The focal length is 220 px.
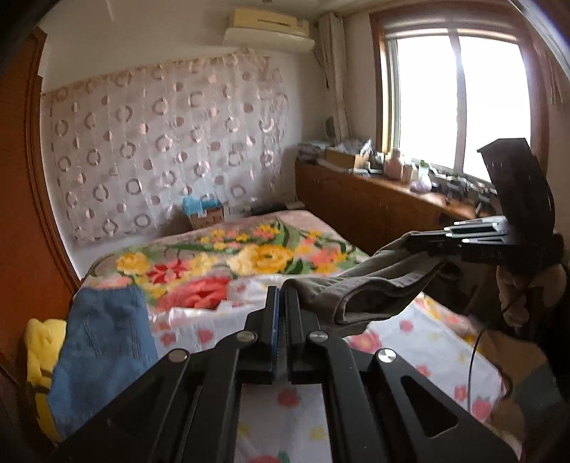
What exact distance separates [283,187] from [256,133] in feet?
2.063

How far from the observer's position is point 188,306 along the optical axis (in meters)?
0.755

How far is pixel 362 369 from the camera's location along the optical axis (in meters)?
0.062

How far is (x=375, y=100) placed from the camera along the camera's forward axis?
5.143ft

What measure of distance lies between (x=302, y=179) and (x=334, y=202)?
49.7 centimetres

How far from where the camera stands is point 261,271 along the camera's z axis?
0.979m

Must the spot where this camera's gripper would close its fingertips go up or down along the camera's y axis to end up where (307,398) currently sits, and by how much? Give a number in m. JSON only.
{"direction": "down", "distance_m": 0.199}

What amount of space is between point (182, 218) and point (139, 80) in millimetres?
1340

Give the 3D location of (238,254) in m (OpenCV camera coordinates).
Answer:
(-0.232, 0.093, 1.114)

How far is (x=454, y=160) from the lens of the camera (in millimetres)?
1227

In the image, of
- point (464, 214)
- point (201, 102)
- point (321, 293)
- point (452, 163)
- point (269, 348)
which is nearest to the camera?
point (269, 348)

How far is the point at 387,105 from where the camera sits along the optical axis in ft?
5.070

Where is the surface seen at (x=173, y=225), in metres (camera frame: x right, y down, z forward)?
(-1.011, -0.098, 1.846)

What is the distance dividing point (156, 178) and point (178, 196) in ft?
0.877

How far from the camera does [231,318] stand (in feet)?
1.296

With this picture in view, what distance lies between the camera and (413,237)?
0.196 meters

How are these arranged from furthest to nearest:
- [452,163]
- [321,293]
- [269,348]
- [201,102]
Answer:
[201,102]
[452,163]
[321,293]
[269,348]

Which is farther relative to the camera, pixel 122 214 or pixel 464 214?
pixel 122 214

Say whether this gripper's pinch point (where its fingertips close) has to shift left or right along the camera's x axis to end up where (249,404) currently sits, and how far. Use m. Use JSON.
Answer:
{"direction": "left", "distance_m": 0.048}

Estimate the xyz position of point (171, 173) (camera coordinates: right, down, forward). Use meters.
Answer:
(-0.965, -0.548, 1.664)

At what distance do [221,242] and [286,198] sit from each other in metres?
1.242

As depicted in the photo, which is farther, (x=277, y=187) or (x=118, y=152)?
(x=277, y=187)

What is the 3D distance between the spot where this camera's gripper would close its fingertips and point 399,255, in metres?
0.135

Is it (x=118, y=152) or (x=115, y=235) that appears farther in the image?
(x=115, y=235)

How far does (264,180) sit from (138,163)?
1.211m

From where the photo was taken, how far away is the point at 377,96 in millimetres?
1527

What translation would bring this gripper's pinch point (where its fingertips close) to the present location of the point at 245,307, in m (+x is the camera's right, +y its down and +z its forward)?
(-0.077, 0.111, 0.300)
